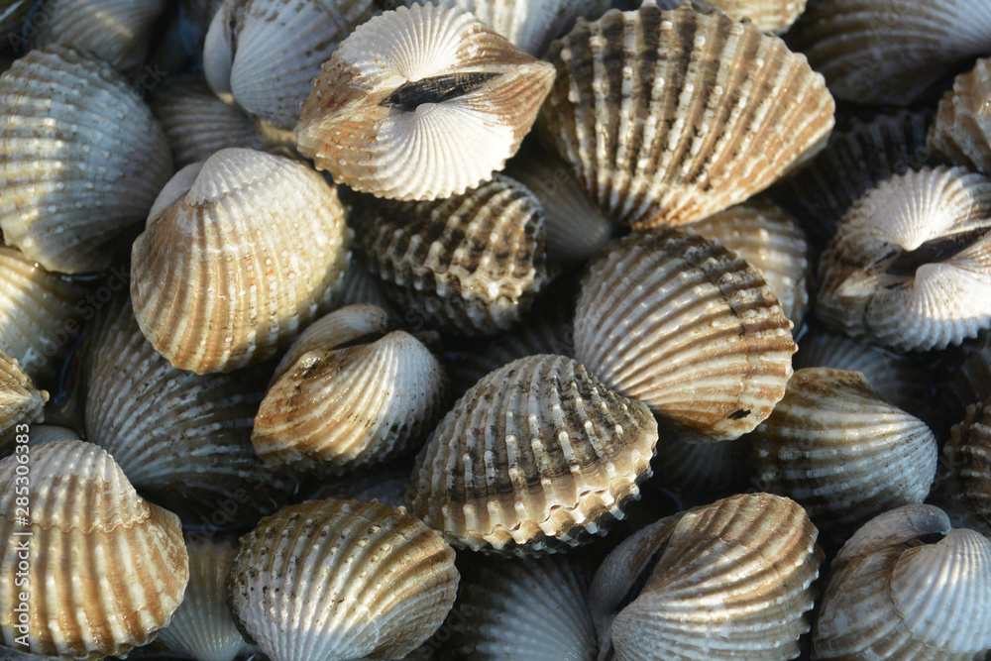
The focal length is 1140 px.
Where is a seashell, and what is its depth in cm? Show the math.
Position in the image: (533, 460)
Edges: (410, 505), (650, 416)
Size in pixels = sqrt((650 - 410)^2 + (505 - 416)^2) = 256 px
Real size ≈ 3.5 cm
Depth = focal length * real size / size in pixels = 1140 * 3.5 / 256 = 15.6 cm
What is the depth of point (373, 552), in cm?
15.1
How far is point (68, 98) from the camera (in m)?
0.174
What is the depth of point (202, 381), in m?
0.174
